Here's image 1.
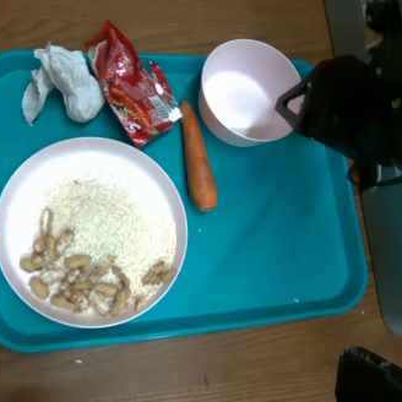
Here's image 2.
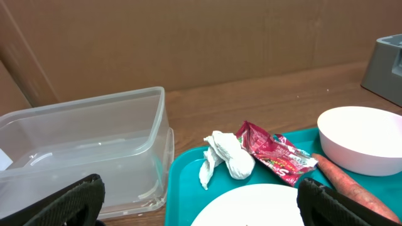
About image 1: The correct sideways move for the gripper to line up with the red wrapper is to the left.
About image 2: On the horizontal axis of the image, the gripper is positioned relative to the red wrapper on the left.
